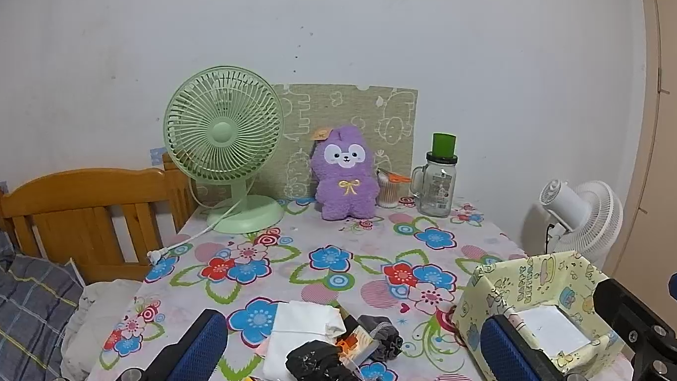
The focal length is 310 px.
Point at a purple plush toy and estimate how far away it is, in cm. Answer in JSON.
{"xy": [345, 176], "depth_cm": 63.3}
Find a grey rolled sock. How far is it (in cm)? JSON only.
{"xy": [387, 337], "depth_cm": 31.2}
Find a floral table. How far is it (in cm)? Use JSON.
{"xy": [330, 260], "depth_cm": 50.7}
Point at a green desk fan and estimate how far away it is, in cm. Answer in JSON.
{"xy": [226, 141], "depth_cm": 46.0}
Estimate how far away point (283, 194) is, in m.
0.757
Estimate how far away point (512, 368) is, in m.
0.078
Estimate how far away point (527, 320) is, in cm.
35.3
